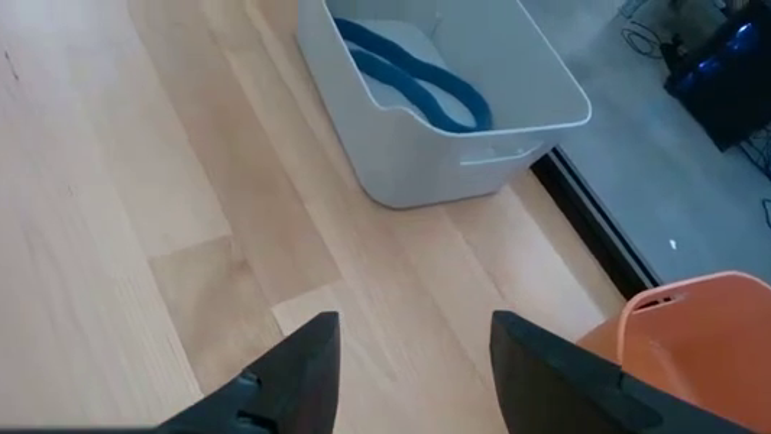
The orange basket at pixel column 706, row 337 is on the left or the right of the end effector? right
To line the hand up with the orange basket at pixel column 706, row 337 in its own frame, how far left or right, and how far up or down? 8.2 inches to the right, 3.9 inches down
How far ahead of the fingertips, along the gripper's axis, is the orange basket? 6.7 inches
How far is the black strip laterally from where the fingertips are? 7.0 inches to the right
